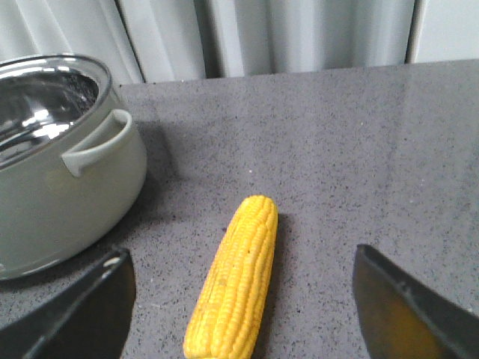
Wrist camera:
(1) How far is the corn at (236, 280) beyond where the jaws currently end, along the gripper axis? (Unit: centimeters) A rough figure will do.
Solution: 13 centimeters in the pointing direction.
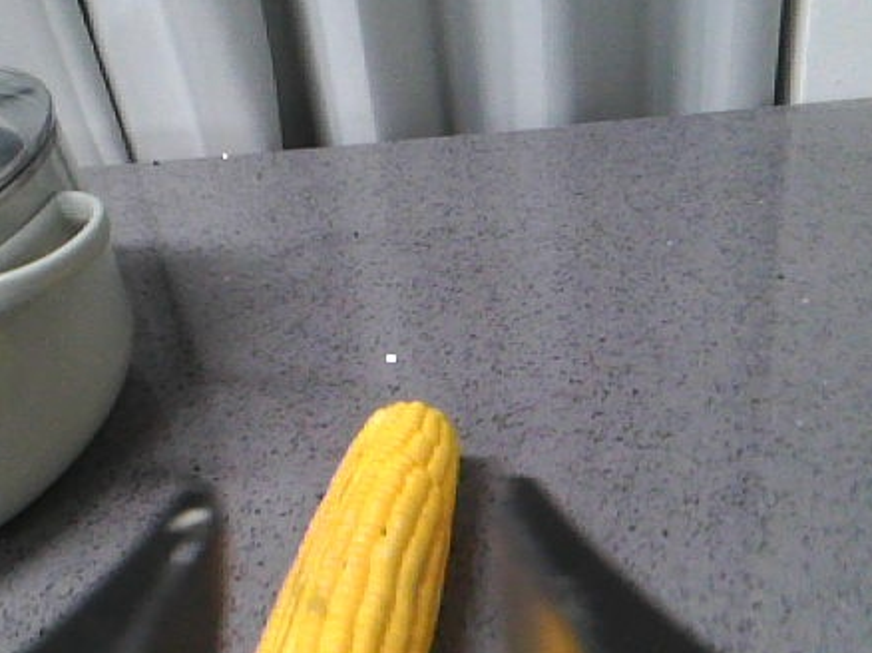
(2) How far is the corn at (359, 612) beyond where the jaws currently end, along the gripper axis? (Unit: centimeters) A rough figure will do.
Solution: 14 centimeters in the pointing direction.
